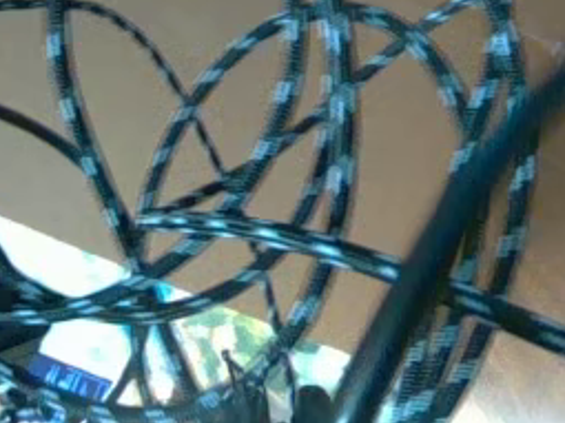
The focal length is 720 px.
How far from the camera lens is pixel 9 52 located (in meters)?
0.709

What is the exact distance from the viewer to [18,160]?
737 mm

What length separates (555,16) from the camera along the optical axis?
744 millimetres

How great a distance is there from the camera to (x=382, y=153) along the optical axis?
77.7 cm

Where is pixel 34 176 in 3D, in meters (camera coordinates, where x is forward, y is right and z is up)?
(0.743, -0.256, 0.037)

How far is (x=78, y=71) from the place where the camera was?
0.721 metres

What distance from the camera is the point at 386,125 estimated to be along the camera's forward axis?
0.768 meters

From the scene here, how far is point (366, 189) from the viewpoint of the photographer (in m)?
0.787

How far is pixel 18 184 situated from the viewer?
74.4cm

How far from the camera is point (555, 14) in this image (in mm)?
744
